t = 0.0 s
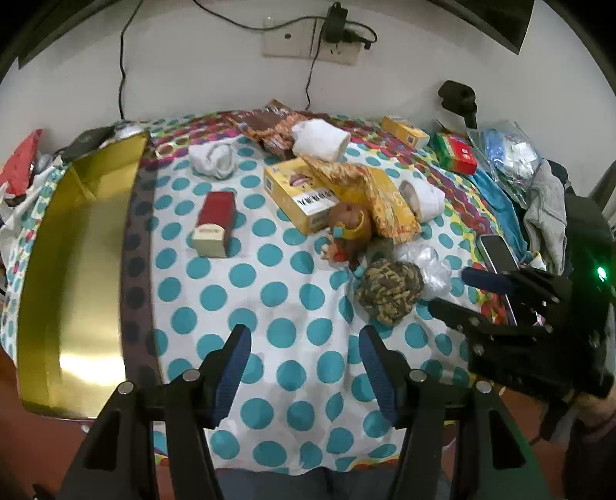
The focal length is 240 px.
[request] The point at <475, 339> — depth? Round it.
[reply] About 5 inches
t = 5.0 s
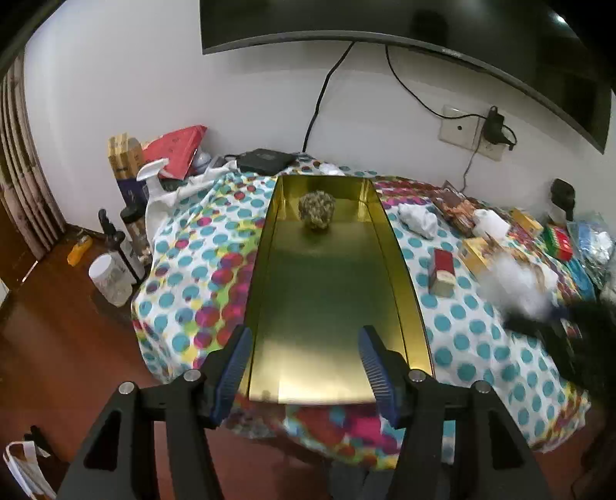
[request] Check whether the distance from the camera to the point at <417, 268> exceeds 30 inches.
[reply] No
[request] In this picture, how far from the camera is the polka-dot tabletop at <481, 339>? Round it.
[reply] About 9 inches
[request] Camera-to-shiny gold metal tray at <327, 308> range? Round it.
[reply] About 10 inches
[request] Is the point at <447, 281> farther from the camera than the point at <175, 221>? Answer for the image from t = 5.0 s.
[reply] No
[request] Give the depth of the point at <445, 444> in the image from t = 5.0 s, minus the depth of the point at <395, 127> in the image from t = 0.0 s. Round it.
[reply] -9 inches
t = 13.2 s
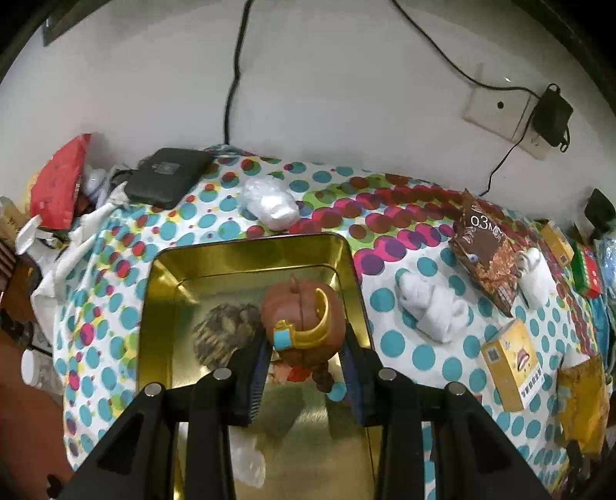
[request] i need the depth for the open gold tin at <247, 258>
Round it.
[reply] About 7 inches
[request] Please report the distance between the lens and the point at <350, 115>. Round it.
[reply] About 9 inches
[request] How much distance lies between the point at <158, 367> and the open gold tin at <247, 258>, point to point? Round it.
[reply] About 5 inches
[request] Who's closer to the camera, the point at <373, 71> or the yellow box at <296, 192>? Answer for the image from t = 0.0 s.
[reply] The yellow box at <296, 192>
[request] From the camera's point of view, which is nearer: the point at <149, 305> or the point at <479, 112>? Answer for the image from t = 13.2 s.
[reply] The point at <149, 305>
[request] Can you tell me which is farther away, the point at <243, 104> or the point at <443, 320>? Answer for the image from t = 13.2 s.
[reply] The point at <243, 104>
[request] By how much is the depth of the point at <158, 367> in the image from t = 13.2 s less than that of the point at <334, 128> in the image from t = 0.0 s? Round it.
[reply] 4 inches
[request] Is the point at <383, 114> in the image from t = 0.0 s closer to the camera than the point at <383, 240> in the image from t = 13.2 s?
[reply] No
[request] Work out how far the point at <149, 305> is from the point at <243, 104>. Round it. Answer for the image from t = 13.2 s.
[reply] About 10 inches
